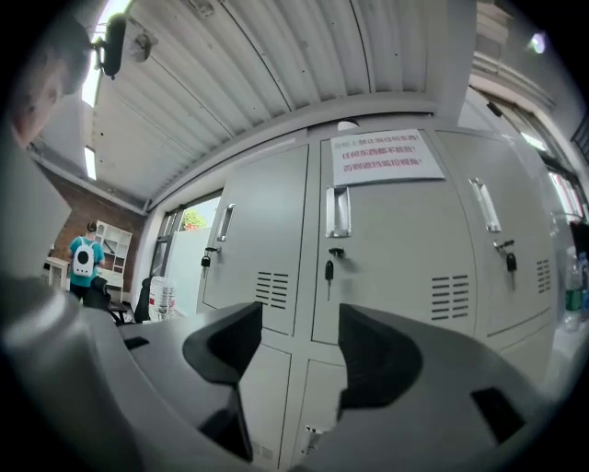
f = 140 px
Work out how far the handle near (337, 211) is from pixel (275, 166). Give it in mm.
The Euclidean distance from the handle near (337, 211) to pixel (275, 166) measures 218 millimetres.
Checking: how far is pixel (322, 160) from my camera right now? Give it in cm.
From the lens, pixel (322, 160) is about 28.7 centimetres away.
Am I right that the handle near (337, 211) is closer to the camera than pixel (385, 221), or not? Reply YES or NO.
NO
